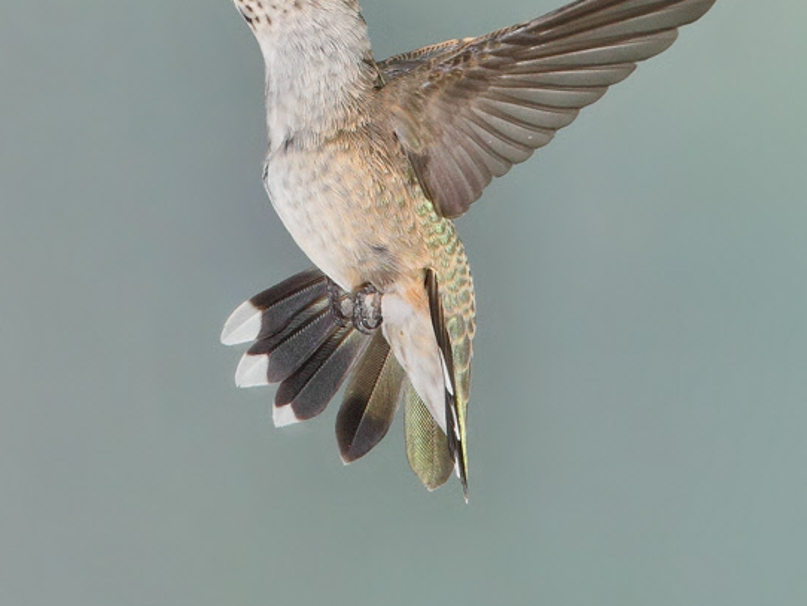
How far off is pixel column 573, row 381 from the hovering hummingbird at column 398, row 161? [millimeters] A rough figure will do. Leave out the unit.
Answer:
61
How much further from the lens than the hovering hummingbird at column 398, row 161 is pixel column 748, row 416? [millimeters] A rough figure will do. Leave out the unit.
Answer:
50
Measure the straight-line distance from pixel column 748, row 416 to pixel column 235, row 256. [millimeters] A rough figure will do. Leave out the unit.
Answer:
68
